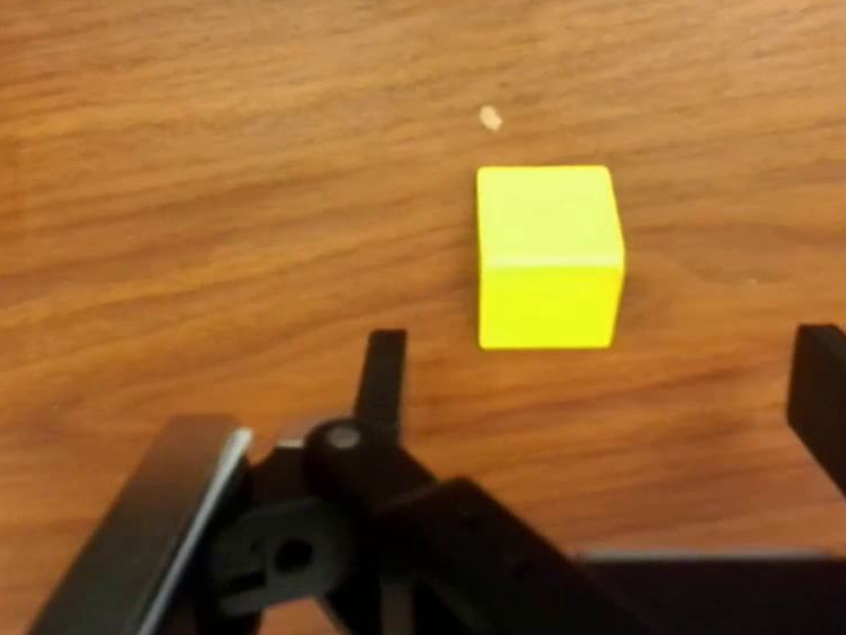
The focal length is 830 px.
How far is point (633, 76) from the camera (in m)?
0.193
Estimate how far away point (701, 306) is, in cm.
19.7
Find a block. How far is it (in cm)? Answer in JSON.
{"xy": [552, 245], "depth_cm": 17.2}
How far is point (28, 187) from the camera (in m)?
0.197
